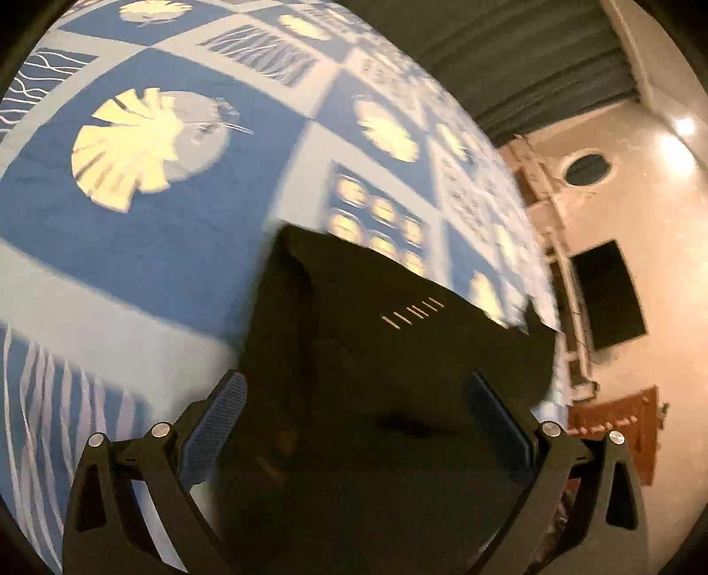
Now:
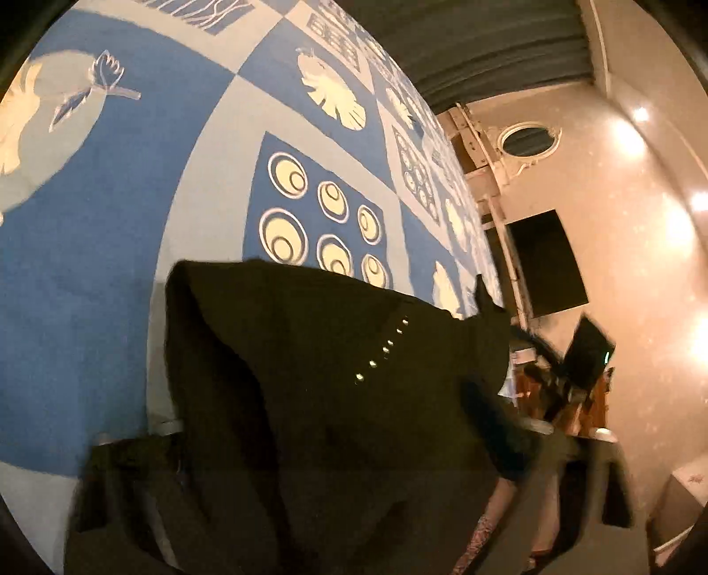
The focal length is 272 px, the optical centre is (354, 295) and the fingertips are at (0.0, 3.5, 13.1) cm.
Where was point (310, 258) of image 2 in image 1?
[365, 242]
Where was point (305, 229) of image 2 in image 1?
[363, 226]
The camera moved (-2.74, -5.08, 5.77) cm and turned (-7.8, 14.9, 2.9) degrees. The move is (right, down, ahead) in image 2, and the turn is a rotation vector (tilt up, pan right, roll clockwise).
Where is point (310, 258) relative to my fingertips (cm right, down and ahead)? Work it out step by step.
Match in image 1: (365, 242)
Lens distortion: small
Without the rotation = (365, 242) rotated by (7.8, -14.9, -2.9) degrees = (288, 202)
Shift in y = 202 - 258 = -56 px
Pixels from centre = 202 - 295 = -93 px
Depth = (focal length * move down - pixels from centre * move ahead) / shift = (272 * (-5.08) - (-93) * 5.77) / (-56) = (-1381.76 - (-536.61)) / (-56) = -845.15 / (-56) = 15.1 cm
Right of the camera = (x - centre x) * depth / focal length = (310 - 354) * 15.1 / 272 = -2.4 cm
Down from the camera = (y - centre y) * depth / focal length = (258 - 295) * 15.1 / 272 = -2.1 cm
Offset = (right, down, depth) - fingertips = (-2.4, -2.1, 15.1) - (0.0, 3.5, 13.1) = (-2.4, -5.6, 2.0) cm
Is that point where the fingertips would close? no
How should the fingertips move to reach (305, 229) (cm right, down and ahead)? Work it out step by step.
Match in image 1: (363, 226)
Lens distortion: small
Without the rotation = (363, 226) rotated by (7.8, -14.9, -2.9) degrees = (285, 184)
Shift in y = 184 - 229 = -45 px
Pixels from centre = 184 - 295 = -111 px
Depth = (focal length * move down - pixels from centre * move ahead) / shift = (272 * (-5.08) - (-111) * 5.77) / (-45) = (-1381.76 - (-640.47)) / (-45) = -741.29 / (-45) = 16.5 cm
Right of the camera ≈ -3.1 cm
Down from the camera ≈ -4.1 cm
Offset = (right, down, depth) - fingertips = (-3.1, -4.1, 16.5) - (0.0, 3.5, 13.1) = (-3.1, -7.6, 3.4) cm
Is that point where the fingertips would close? no
